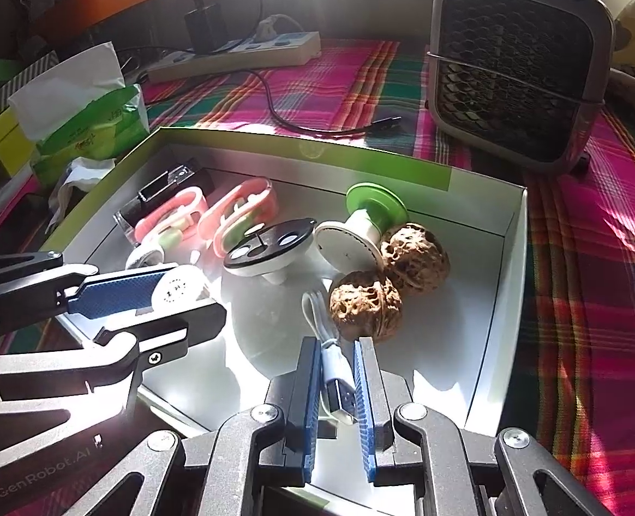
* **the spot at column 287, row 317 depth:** 14.8 cm
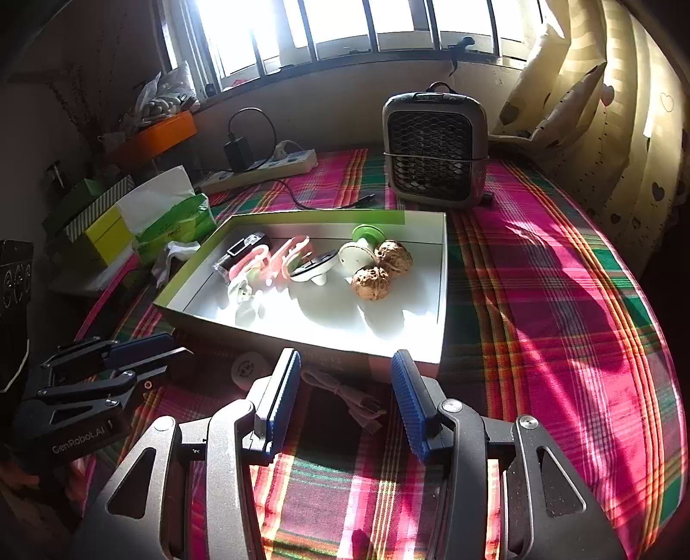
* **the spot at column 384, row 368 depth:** 14.1 cm
